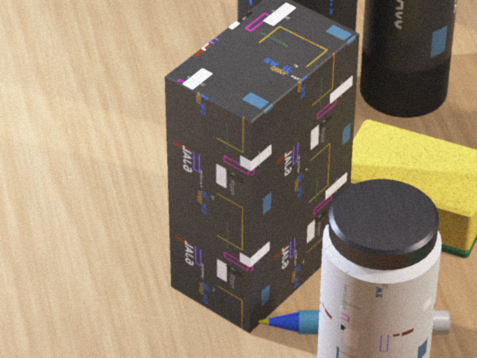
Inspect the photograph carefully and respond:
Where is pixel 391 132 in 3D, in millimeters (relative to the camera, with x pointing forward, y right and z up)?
(1209, 97, 30)

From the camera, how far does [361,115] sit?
128.0 cm

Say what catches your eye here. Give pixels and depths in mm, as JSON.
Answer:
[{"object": "box", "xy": [258, 156], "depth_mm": 1044}]

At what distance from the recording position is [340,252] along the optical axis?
39.04 inches

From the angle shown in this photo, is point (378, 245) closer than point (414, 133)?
Yes

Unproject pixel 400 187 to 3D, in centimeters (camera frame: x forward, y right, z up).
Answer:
(101.1, 8.6, -0.5)

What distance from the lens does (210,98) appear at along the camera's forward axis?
3.392ft

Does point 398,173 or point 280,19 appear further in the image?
point 398,173

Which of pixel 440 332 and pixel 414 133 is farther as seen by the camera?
pixel 414 133

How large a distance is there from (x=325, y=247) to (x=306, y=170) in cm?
10.2

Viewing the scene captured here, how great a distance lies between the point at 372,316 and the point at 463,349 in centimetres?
13.9

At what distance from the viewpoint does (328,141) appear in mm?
1105

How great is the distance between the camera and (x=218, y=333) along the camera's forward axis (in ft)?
3.725

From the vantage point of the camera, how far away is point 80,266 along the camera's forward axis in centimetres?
117.6

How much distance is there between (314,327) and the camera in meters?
1.126

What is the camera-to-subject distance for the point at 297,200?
1106mm

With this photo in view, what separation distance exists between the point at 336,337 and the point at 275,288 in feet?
0.364

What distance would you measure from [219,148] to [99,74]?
0.911ft
